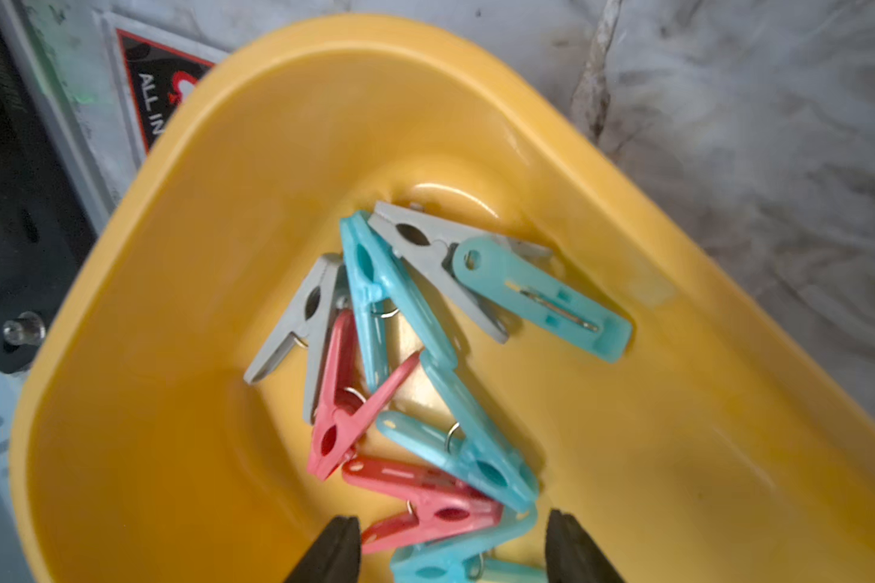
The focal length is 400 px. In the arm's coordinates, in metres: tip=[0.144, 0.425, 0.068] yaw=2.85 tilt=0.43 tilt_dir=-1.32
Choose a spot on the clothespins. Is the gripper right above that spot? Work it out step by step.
Clothespins: pixel (472, 418)
Going straight down, the gripper lands at: (481, 467)
Error right in the image ≈ -0.003 m
Error up in the image ≈ 0.015 m
Image right, in the arm's axes = (cos(yaw), sin(yaw)) = (cos(2.85), sin(2.85)) = (-0.958, 0.287)
Image up, in the arm's axes = (-sin(yaw), cos(yaw)) = (-0.287, -0.958)
Move = error right · image right + error up · image up = -0.003 · (-0.958, 0.287) + 0.015 · (-0.287, -0.958) = (-0.001, -0.015) m
Goal = tip + move = (0.144, 0.425) + (-0.001, -0.015) = (0.143, 0.410) m
Length of the move = √((-0.001)² + (-0.015)²) = 0.015 m
Lined up (within 0.02 m)? 0.015 < 0.02, so yes
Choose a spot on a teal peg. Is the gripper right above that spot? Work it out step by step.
Teal peg: pixel (467, 572)
Going straight down, the gripper lands at: (481, 467)
Error right in the image ≈ -0.006 m
Error up in the image ≈ -0.037 m
Image right, in the arm's axes = (cos(yaw), sin(yaw)) = (cos(2.85), sin(2.85)) = (-0.958, 0.287)
Image up, in the arm's axes = (-sin(yaw), cos(yaw)) = (-0.287, -0.958)
Move = error right · image right + error up · image up = -0.006 · (-0.958, 0.287) + (-0.037) · (-0.287, -0.958) = (0.016, 0.034) m
Goal = tip + move = (0.144, 0.425) + (0.016, 0.034) = (0.160, 0.459) m
Length of the move = √(0.016² + 0.034²) = 0.038 m
Lined up (within 0.02 m)? 0.038 ≥ 0.02, so no
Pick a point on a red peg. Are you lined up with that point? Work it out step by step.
Red peg: pixel (423, 504)
Going straight down, the gripper lands at: (481, 467)
Error right in the image ≈ -0.020 m
Error up in the image ≈ -0.014 m
Image right, in the arm's axes = (cos(yaw), sin(yaw)) = (cos(2.85), sin(2.85)) = (-0.958, 0.287)
Image up, in the arm's axes = (-sin(yaw), cos(yaw)) = (-0.287, -0.958)
Move = error right · image right + error up · image up = -0.020 · (-0.958, 0.287) + (-0.014) · (-0.287, -0.958) = (0.023, 0.008) m
Goal = tip + move = (0.144, 0.425) + (0.023, 0.008) = (0.167, 0.433) m
Length of the move = √(0.023² + 0.008²) = 0.024 m
Lined up (within 0.02 m)? 0.024 ≥ 0.02, so no
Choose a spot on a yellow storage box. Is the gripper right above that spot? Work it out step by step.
Yellow storage box: pixel (168, 324)
Going straight down, the gripper lands at: (481, 467)
Error right in the image ≈ -0.082 m
Error up in the image ≈ 0.044 m
Image right, in the arm's axes = (cos(yaw), sin(yaw)) = (cos(2.85), sin(2.85)) = (-0.958, 0.287)
Image up, in the arm's axes = (-sin(yaw), cos(yaw)) = (-0.287, -0.958)
Move = error right · image right + error up · image up = -0.082 · (-0.958, 0.287) + 0.044 · (-0.287, -0.958) = (0.066, -0.066) m
Goal = tip + move = (0.144, 0.425) + (0.066, -0.066) = (0.210, 0.359) m
Length of the move = √(0.066² + (-0.066)²) = 0.093 m
Lined up (within 0.02 m)? 0.093 ≥ 0.02, so no
